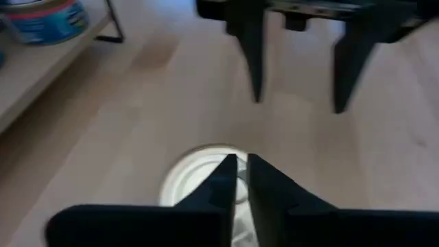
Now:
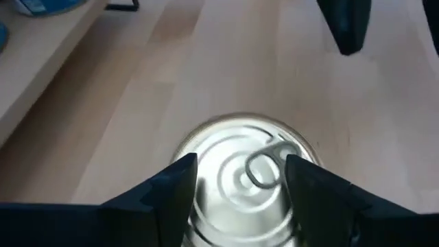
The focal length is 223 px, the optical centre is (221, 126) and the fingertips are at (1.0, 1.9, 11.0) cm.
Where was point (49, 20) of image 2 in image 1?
[43, 49]
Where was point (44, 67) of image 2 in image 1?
[32, 87]
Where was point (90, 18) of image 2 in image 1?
[78, 49]
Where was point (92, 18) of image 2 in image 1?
[82, 47]
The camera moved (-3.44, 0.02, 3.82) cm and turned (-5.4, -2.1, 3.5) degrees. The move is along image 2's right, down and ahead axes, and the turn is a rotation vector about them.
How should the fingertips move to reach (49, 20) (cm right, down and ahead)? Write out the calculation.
Same point in image 1: (43, 49)
Lens distortion: small
Without the rotation = (43, 49) rotated by (5.4, 2.1, -3.5) degrees = (45, 38)
Parallax in y = 38 - 20 = 18 px
Pixels from centre = 38 - 126 = -88 px
Depth = (focal length × move down - pixels from centre × move ahead) / parallax = (223 × 0.02 - (-88) × 3.82) / 18 = (4.46 - (-336.16)) / 18 = 340.62 / 18 = 18.9 cm
Right of the camera ≈ -14.8 cm
Down from the camera ≈ -9.1 cm
Offset = (right, down, depth) - fingertips = (-14.8, -9.1, 18.9) - (1.0, 1.9, 11.0) = (-15.8, -11.0, 7.9) cm
Is that point where the fingertips would close? no
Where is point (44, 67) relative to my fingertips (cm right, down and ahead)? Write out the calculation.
Same point in image 1: (32, 87)
Lens distortion: small
Without the rotation = (32, 87) rotated by (5.4, 2.1, -3.5) degrees = (40, 78)
Parallax in y = 78 - 67 = 11 px
Pixels from centre = 78 - 126 = -48 px
Depth = (focal length × move down - pixels from centre × move ahead) / parallax = (223 × 0.02 - (-48) × 3.82) / 11 = (4.46 - (-183.36)) / 11 = 187.82 / 11 = 17.1 cm
Right of the camera ≈ -13.8 cm
Down from the camera ≈ -4.5 cm
Offset = (right, down, depth) - fingertips = (-13.8, -4.5, 17.1) - (1.0, 1.9, 11.0) = (-14.8, -6.4, 6.1) cm
Is that point where the fingertips would close? no
